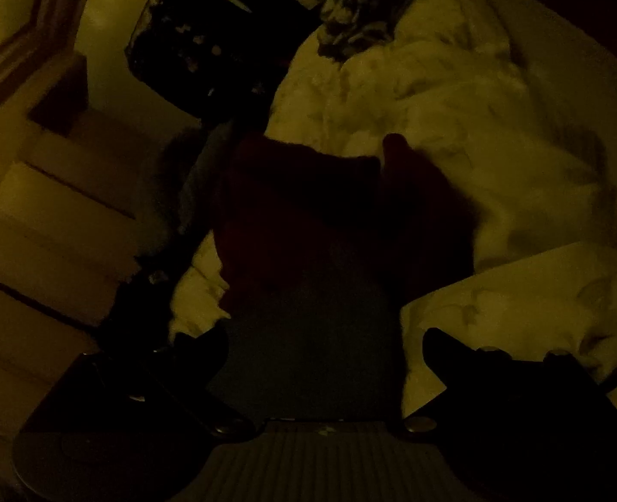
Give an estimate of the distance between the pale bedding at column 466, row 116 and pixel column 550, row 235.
11.4 cm
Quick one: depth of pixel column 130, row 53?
181.1 cm
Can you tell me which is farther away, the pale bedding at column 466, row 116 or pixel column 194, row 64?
pixel column 194, row 64
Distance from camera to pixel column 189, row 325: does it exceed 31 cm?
yep
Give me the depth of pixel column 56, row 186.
169.4 cm
